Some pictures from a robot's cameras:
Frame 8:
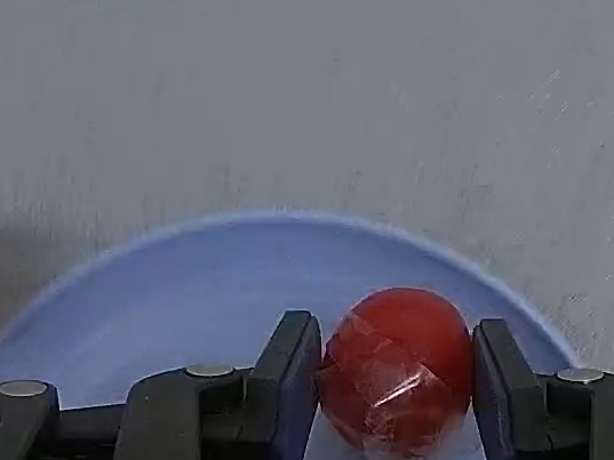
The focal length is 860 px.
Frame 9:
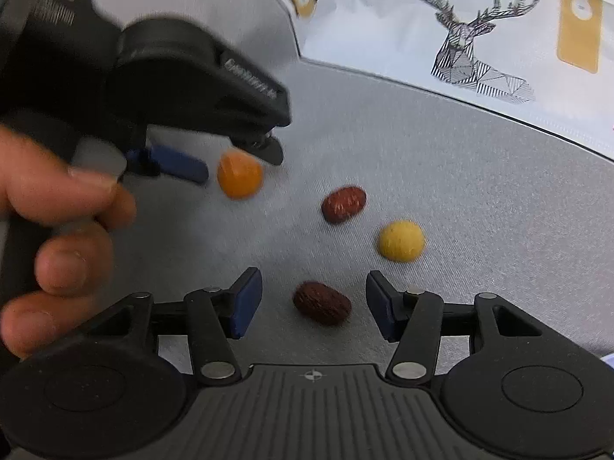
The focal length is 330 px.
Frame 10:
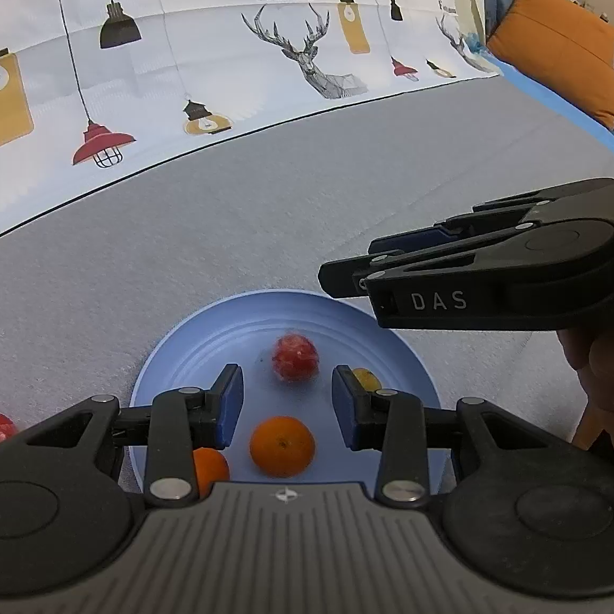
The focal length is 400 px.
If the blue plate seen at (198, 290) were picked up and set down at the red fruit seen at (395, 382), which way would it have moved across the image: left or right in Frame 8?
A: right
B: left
A
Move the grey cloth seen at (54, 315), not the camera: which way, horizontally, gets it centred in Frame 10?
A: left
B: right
B
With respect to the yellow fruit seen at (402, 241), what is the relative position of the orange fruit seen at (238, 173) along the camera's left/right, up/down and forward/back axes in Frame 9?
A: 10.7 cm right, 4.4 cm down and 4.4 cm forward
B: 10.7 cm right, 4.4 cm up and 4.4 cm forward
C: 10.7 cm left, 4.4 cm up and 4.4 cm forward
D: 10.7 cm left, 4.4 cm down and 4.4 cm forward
C
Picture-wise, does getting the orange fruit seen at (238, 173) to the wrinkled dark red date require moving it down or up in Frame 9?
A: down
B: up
A
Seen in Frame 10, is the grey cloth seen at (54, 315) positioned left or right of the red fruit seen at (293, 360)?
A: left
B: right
A
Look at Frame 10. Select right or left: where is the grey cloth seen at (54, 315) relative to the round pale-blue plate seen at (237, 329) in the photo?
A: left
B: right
A
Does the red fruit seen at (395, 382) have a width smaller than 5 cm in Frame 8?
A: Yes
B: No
A
